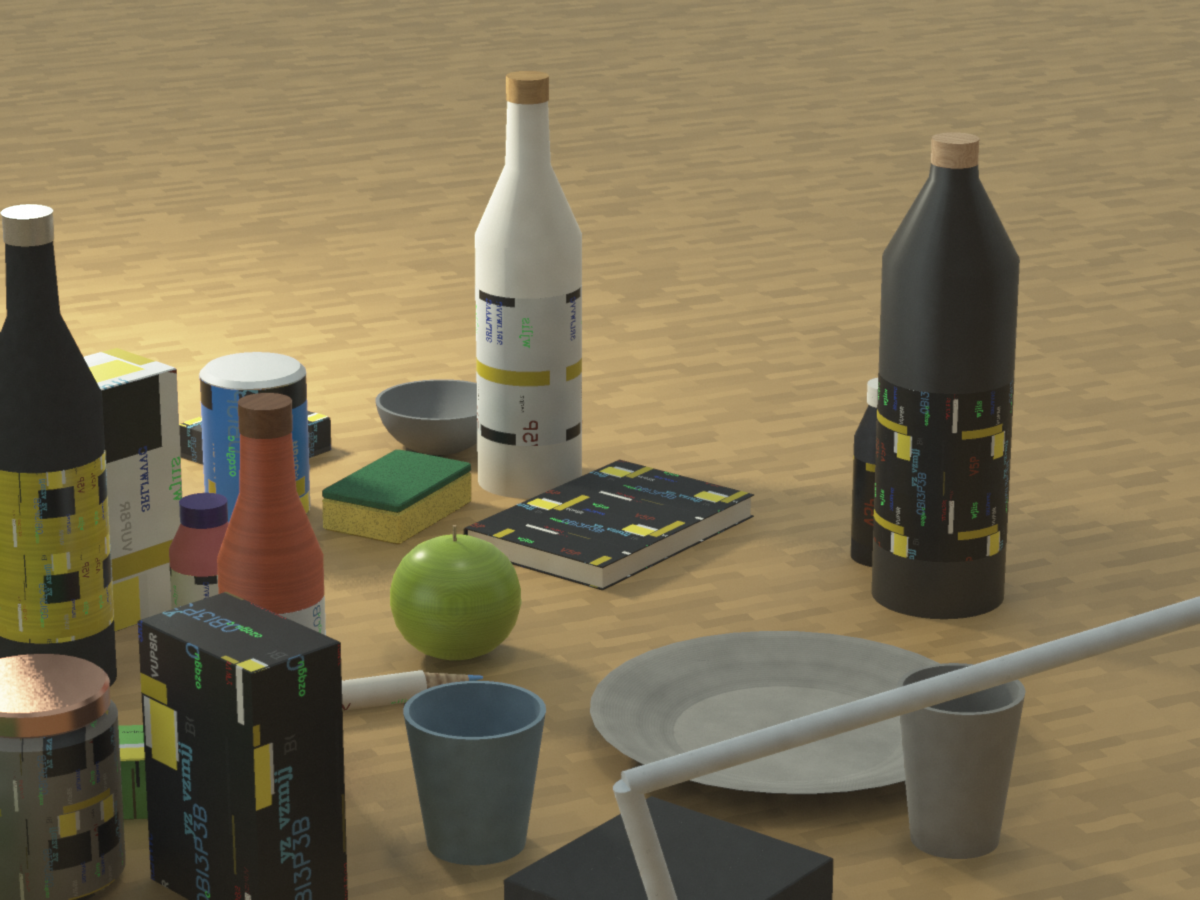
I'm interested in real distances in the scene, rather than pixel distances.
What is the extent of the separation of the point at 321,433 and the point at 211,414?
17.7cm

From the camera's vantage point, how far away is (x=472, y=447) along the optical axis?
2.405 meters

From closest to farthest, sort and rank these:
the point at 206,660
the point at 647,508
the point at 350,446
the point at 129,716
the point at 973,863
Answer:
the point at 206,660 → the point at 973,863 → the point at 129,716 → the point at 647,508 → the point at 350,446

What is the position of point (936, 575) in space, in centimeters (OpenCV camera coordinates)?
(21.8, 8.1, 208.0)

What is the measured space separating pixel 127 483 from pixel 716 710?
410 millimetres

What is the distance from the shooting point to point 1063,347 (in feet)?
8.659

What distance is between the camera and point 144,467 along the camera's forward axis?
80.79 inches

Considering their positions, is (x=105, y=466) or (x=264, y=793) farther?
(x=105, y=466)

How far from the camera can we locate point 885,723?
1925mm

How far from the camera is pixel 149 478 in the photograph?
6.750 ft

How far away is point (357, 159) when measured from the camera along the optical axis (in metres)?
3.223

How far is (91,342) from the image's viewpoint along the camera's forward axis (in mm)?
2649

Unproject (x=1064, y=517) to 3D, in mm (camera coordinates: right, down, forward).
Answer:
(329, 48, 2266)

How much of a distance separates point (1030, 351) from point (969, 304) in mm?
622

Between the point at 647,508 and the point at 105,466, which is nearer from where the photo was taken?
the point at 105,466

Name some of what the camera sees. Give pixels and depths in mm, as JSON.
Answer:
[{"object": "cup", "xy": [475, 767], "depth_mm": 1728}]

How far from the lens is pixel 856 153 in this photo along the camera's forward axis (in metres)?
3.248

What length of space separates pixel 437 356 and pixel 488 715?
0.855 m
